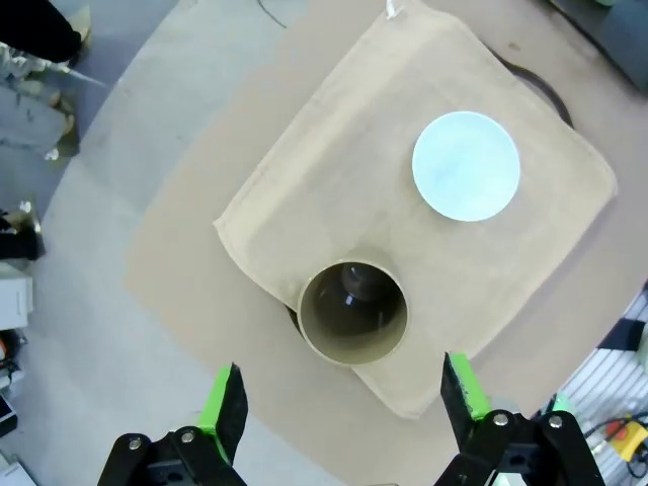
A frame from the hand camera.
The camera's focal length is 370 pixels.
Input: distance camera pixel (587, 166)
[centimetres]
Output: About 35.4 centimetres.
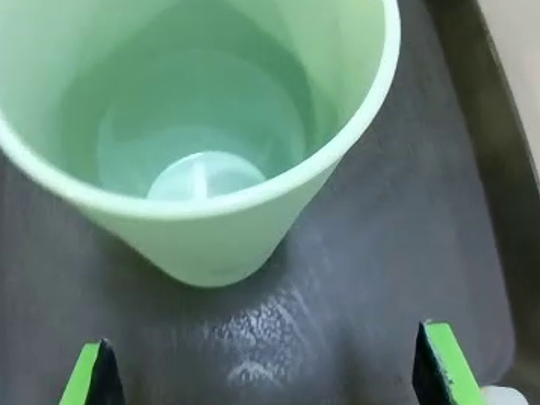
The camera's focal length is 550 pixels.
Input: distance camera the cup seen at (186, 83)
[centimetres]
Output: About 19.7 centimetres.
